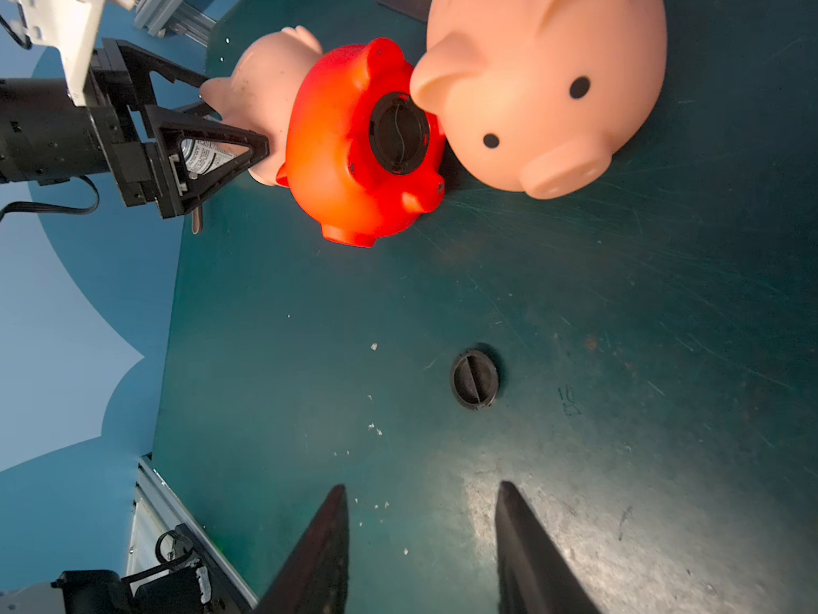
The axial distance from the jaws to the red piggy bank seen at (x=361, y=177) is seventeen centimetres.
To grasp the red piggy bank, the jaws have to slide left.
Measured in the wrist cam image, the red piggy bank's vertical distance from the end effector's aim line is five centimetres up.
